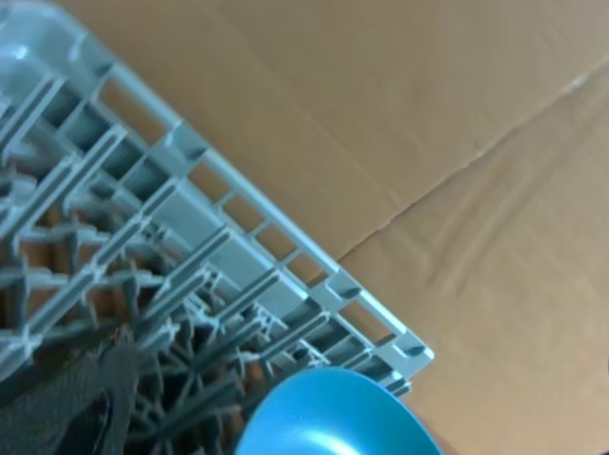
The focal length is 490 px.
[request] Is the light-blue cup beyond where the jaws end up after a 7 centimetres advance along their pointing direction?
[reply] yep
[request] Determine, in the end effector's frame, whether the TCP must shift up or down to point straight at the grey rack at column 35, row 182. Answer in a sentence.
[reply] For pointing at the grey rack at column 35, row 182, the required vertical shift in the gripper frame is down.
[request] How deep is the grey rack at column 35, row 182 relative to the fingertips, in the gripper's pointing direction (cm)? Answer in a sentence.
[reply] The approach depth from the fingertips to the grey rack is about 24.8 centimetres.
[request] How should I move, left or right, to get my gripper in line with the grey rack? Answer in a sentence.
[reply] To grasp the grey rack, the jaws have to slide left.
